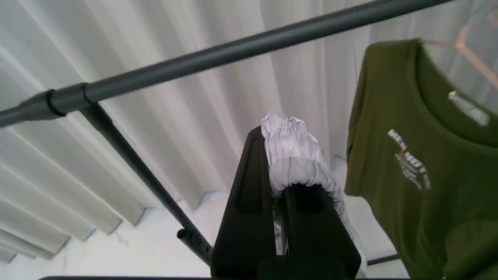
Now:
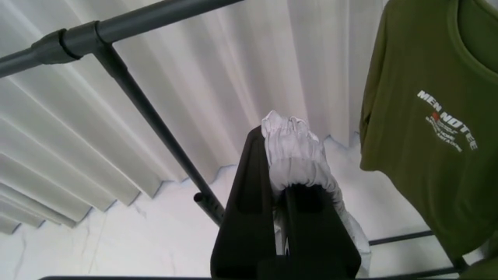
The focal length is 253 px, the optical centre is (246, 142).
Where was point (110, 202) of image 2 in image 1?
[89, 231]
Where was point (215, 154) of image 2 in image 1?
[200, 180]
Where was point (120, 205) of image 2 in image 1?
[100, 234]
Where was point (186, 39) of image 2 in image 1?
hidden
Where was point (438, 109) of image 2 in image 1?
[403, 148]
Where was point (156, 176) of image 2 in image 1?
[140, 203]
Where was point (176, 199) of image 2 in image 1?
[159, 226]
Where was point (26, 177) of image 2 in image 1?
[0, 209]
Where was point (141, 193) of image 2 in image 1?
[122, 221]
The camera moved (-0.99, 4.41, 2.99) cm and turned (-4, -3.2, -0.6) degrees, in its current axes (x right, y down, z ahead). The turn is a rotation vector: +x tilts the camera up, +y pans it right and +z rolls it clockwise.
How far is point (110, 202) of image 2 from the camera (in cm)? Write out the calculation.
In image 1: (89, 231)
Lens distortion: small
Corrected for the turn = (89, 231) rotated by (4, 3.2, 0.6) degrees = (110, 208)
Disparity in y = 208 - 202 = 6 px, too small to triangulate
Depth ≈ 156.4 cm
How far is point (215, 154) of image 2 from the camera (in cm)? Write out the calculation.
In image 1: (200, 180)
Lens distortion: small
Corrected for the turn = (200, 180) rotated by (4, 3.2, 0.6) degrees = (214, 161)
Disparity in y = 161 - 154 = 7 px, too small to triangulate
Depth ≈ 145.2 cm
